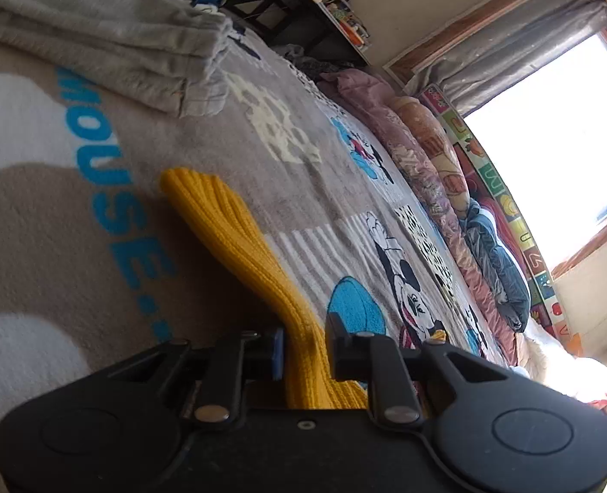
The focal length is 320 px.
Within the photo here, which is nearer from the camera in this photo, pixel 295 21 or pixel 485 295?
pixel 485 295

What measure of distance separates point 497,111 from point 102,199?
1.86m

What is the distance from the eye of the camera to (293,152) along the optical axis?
14.63 inches

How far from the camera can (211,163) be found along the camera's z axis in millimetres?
222

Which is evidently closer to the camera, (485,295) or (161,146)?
(161,146)

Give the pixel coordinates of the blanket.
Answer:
(39, 235)

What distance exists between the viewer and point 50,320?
0.287 feet

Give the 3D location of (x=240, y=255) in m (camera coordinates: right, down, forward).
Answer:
(-0.028, 0.004, 0.140)

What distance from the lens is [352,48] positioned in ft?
5.13

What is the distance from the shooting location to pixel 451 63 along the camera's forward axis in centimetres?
136.1

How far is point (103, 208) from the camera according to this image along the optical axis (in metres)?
0.13

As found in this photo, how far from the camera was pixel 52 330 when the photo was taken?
0.283ft

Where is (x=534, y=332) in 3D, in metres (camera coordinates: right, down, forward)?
(1.166, 0.438, 1.269)

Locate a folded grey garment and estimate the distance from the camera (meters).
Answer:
[103, 50], 0.146 meters

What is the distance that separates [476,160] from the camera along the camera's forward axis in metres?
1.49

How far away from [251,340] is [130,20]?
0.747ft

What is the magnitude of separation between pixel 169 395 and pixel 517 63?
6.352 ft

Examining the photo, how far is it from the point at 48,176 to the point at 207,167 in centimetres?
11.9

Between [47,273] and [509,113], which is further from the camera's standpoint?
[509,113]
